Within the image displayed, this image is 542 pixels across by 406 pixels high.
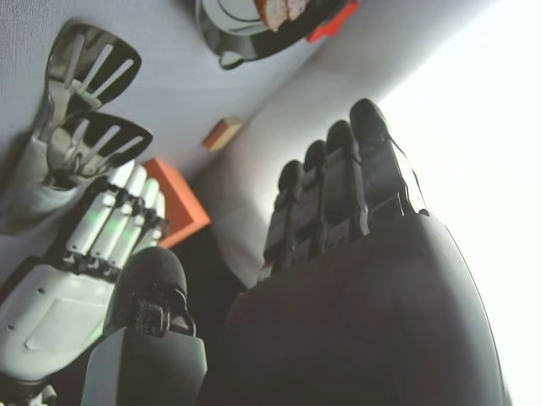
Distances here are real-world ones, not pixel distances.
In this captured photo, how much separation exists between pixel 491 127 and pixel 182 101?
35.2 centimetres

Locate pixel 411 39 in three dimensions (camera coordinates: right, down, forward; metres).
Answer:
(0.139, -0.203, 0.317)

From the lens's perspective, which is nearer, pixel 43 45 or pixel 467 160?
pixel 43 45

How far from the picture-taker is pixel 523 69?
0.289 metres

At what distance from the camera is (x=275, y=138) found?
0.444 m

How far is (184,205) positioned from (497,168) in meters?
0.401

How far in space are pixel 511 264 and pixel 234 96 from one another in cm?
43.9

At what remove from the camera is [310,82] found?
385 mm

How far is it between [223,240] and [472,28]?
533mm

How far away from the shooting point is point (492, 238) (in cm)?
38.5

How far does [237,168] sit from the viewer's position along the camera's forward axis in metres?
0.505

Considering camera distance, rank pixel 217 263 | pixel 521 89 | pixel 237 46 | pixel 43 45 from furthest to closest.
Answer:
pixel 217 263
pixel 521 89
pixel 237 46
pixel 43 45

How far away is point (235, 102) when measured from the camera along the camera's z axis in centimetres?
35.7

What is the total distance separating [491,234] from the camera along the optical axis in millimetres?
383

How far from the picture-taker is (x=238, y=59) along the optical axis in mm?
240

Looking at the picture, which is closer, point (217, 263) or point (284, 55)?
point (284, 55)

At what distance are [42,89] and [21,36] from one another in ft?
0.142

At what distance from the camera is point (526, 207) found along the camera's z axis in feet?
1.152

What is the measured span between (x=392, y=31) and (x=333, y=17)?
9.3 cm

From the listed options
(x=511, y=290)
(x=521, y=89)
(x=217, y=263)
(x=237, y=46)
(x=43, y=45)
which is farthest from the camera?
(x=217, y=263)

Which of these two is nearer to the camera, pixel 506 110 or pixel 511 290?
pixel 506 110

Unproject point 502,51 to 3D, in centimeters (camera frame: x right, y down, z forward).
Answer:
(22.5, -17.5, 28.8)

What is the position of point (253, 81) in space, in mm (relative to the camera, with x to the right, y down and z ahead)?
(-43, -161, 334)
